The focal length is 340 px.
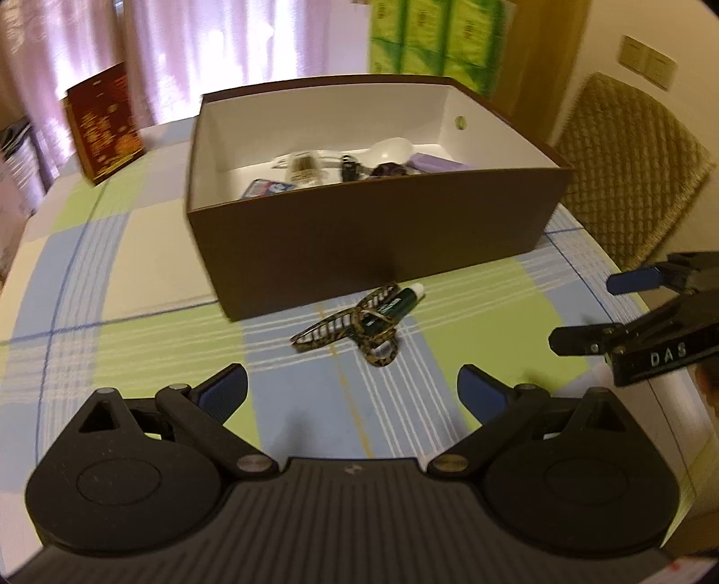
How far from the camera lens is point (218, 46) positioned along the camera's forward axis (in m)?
1.032

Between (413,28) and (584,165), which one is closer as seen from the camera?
(413,28)

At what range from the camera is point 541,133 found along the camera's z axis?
2.744 ft

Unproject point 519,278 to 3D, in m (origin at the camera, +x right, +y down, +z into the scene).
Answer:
(0.176, -0.008, 0.323)

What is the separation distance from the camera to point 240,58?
1.104m

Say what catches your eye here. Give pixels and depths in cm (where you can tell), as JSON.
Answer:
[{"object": "red card", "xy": [105, 121], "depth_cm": 34.3}, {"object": "purple tube", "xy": [433, 163], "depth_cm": 42.0}, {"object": "brown box", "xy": [373, 242], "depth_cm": 25.2}, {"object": "woven chair", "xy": [629, 161]}, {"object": "white spoon", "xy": [387, 148], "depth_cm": 42.0}, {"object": "dark green lip balm", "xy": [395, 303], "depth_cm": 27.7}]

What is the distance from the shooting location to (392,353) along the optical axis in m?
0.259

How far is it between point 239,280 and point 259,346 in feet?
0.188

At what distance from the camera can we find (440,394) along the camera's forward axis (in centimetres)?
24.2

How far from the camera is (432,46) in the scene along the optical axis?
0.462 metres

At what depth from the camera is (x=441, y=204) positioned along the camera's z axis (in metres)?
0.242

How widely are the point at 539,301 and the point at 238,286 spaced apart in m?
0.284

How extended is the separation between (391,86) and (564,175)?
253 millimetres

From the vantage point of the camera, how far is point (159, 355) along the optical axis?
24.4cm

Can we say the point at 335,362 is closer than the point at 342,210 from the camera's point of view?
No

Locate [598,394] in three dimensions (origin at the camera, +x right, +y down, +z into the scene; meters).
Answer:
(0.073, 0.032, 0.076)

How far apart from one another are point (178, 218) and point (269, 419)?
262 millimetres

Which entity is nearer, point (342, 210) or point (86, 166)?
point (342, 210)
